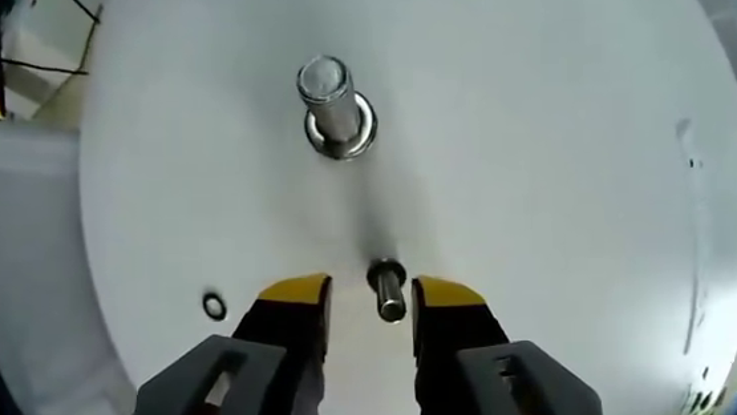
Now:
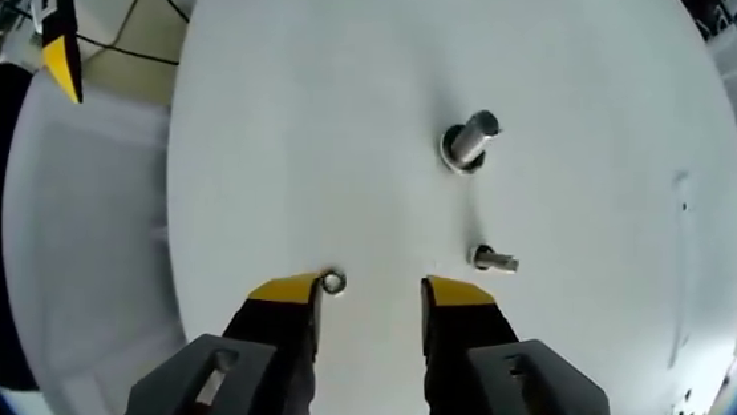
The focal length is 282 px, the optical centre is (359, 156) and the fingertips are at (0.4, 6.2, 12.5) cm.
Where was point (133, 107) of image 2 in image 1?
[47, 138]
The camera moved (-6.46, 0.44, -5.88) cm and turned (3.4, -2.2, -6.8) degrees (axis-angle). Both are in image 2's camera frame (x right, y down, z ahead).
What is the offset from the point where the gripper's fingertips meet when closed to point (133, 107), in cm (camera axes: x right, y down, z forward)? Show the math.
Same point in image 1: (47, 138)
Lens distortion: too large to triangulate
Depth by eye ~ 21.0 cm
Right of the camera ~ -22.5 cm
Down from the camera ~ -4.9 cm
From the fingertips = (right, down, depth) - fingertips = (-22.5, -4.9, 21.0) - (0.4, 6.2, 12.5) = (-22.9, -11.1, 8.5) cm
Between the fingers? no
